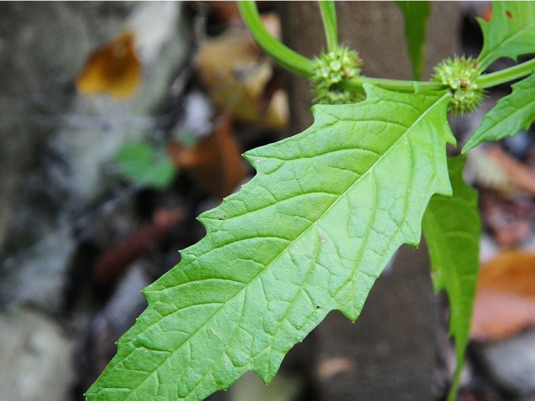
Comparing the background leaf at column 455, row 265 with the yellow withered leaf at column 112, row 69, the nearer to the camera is the background leaf.
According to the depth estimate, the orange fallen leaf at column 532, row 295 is 27.7 centimetres from the camera.
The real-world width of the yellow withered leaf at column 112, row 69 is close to 1.9 centimetres.
